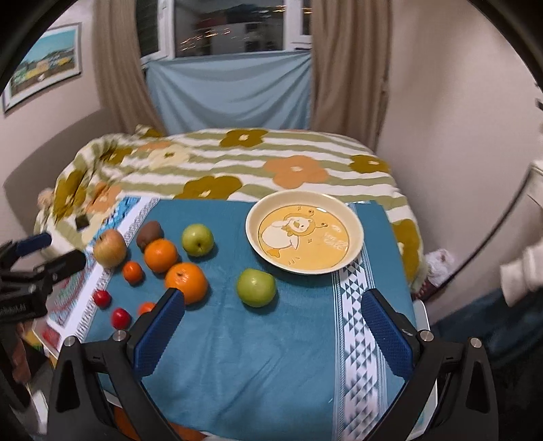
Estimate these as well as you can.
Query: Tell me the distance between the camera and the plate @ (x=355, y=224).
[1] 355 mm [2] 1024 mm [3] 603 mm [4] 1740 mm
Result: 1
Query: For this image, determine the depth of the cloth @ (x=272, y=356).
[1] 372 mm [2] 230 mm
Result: 2
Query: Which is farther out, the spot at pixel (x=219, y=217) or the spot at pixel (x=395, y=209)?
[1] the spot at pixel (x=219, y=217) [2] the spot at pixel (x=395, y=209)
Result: 2
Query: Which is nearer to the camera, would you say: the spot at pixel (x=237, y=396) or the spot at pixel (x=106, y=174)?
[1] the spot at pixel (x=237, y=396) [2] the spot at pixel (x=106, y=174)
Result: 1
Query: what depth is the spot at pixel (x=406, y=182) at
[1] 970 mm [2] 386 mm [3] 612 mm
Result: 1
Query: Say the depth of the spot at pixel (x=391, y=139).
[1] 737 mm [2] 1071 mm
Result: 2
